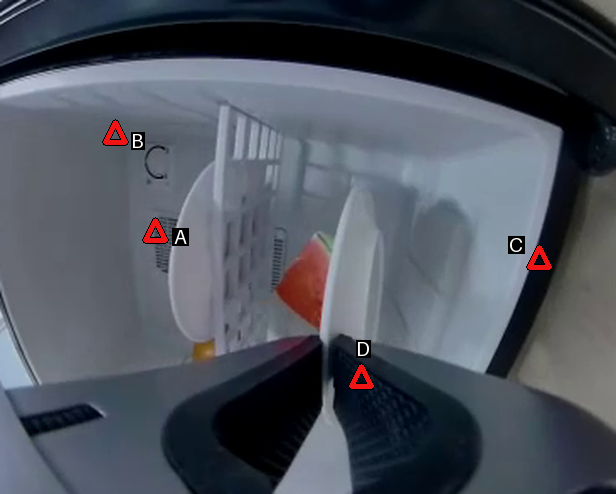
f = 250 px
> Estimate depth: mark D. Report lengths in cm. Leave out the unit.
6.9
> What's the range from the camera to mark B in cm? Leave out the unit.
26.7
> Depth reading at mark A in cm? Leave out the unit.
35.7
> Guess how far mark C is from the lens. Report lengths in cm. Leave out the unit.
9.7
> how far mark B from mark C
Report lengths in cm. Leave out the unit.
42.7
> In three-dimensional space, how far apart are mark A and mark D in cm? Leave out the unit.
38.1
